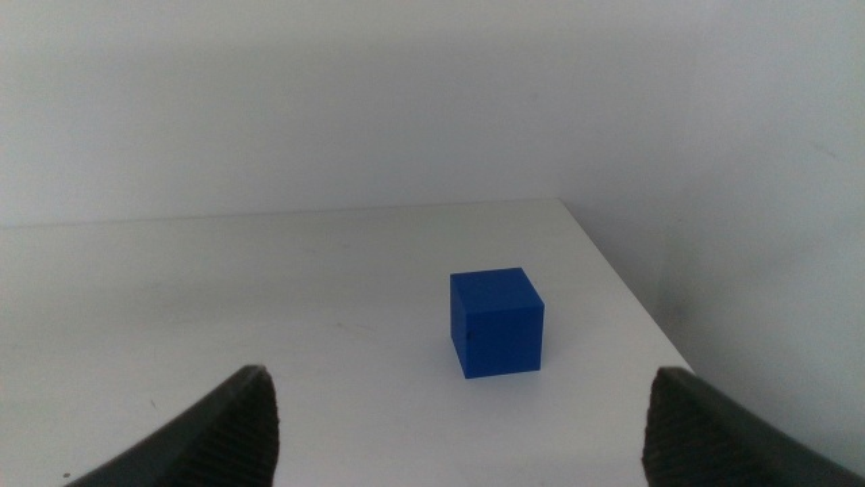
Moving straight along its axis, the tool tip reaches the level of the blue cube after 24.6cm.
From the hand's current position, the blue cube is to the right.
